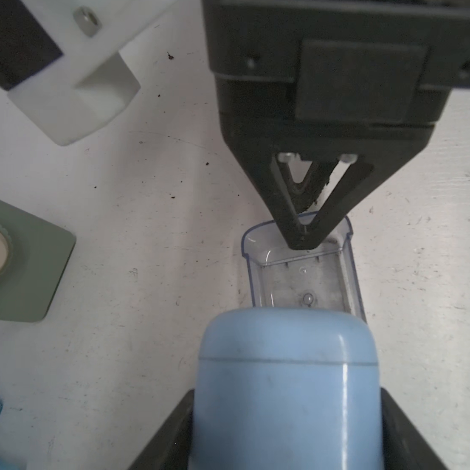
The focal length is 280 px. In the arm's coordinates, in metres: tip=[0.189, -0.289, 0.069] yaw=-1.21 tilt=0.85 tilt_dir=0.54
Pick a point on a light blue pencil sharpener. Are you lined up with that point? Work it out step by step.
Light blue pencil sharpener: pixel (284, 347)
Where the gripper would land if lowered straight down: (271, 394)
Error right in the picture ≈ 0.009 m
Error up in the picture ≈ 0.013 m
Picture right, in the arm's axes = (cos(yaw), sin(yaw)) = (cos(-1.21), sin(-1.21)) = (0.353, -0.936)
Picture up, in the arm's axes = (-sin(yaw), cos(yaw)) = (0.936, 0.353)
Move = error right * picture right + error up * picture up = 0.009 * (0.353, -0.936) + 0.013 * (0.936, 0.353) = (0.015, -0.004) m
Goal = tip + move = (0.189, -0.289) + (0.015, -0.004) = (0.204, -0.293) m
Length of the move = sqrt(0.015^2 + (-0.004)^2) = 0.016 m
Lined up (within 0.02 m)? 0.016 < 0.02, so yes
